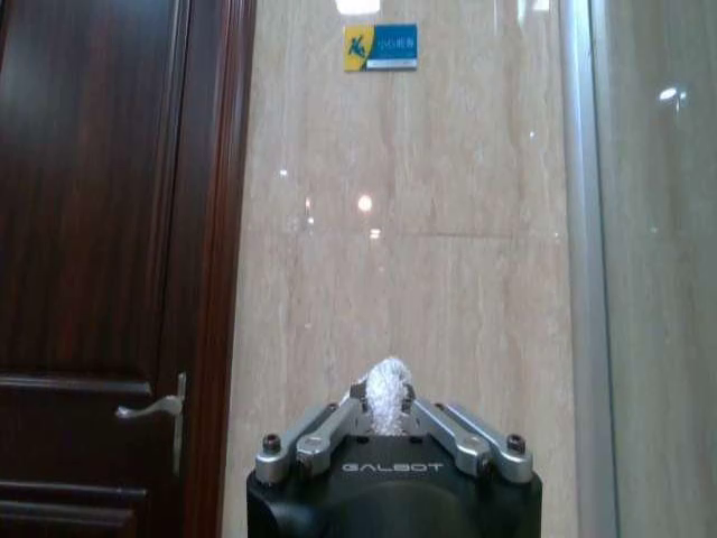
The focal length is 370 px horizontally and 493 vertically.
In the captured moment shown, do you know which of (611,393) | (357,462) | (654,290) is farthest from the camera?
(654,290)

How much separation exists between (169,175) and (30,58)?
0.384m

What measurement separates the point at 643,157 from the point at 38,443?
1.111 meters

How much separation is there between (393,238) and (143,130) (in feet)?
1.784

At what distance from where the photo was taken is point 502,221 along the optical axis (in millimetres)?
558

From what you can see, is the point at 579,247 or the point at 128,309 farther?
the point at 128,309

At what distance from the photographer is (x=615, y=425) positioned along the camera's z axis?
477 millimetres

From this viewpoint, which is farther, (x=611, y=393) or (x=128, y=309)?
(x=128, y=309)

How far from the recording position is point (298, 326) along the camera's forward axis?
0.556 meters

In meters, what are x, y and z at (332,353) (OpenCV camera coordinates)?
(-0.048, 0.090, 0.548)

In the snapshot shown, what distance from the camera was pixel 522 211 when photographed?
21.98 inches

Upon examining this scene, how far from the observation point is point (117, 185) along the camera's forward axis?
71.3cm

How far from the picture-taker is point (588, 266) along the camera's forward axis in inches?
20.14

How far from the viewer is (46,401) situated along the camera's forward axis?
2.191ft

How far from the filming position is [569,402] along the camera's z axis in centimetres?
52.1

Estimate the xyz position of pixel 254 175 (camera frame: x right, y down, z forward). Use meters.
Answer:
(-0.178, -0.121, 0.590)

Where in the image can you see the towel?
(388,395)

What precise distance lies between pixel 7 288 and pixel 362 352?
71.6 cm
